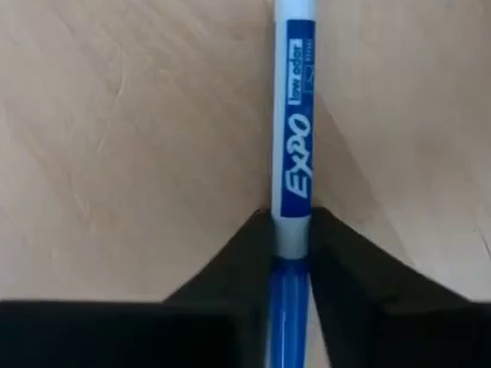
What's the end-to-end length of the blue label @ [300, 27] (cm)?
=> About 4.5 cm
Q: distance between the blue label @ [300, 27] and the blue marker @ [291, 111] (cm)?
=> About 1.8 cm
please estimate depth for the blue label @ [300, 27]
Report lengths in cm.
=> About 8.4 cm
